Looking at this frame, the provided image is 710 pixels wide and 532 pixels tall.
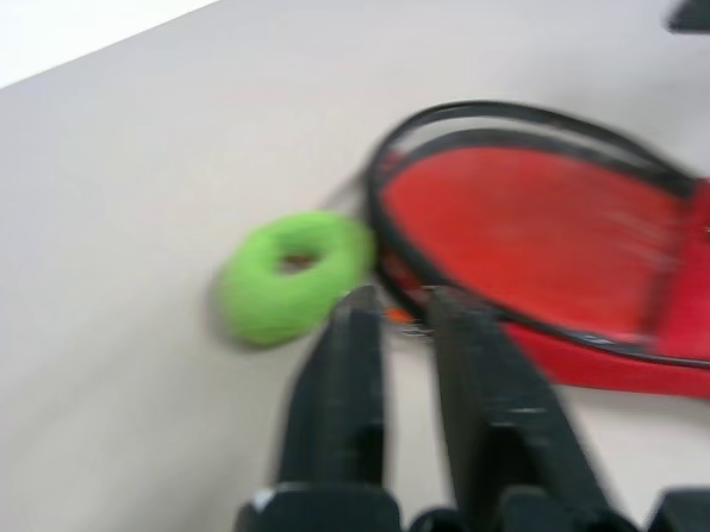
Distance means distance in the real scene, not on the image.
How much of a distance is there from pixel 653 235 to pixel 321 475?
0.215 metres

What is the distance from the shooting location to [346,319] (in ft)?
0.268

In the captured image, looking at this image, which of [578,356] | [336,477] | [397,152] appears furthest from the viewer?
[397,152]

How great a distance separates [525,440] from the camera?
0.062 m

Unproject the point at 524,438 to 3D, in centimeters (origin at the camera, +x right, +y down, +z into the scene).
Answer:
(2.3, 2.3, 6.2)

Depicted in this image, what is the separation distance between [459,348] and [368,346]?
1.5 centimetres

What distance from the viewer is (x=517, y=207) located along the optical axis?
0.229 meters

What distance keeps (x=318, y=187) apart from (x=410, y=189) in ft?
0.180

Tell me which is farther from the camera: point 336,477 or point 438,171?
point 438,171

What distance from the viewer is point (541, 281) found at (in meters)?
0.190

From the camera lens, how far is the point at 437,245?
0.196m

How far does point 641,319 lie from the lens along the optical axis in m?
0.182

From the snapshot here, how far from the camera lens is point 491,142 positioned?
26.0cm

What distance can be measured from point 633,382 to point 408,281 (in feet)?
0.315

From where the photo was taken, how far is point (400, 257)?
18.9 centimetres

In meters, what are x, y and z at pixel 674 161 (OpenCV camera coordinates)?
(0.201, -0.066, 0.286)
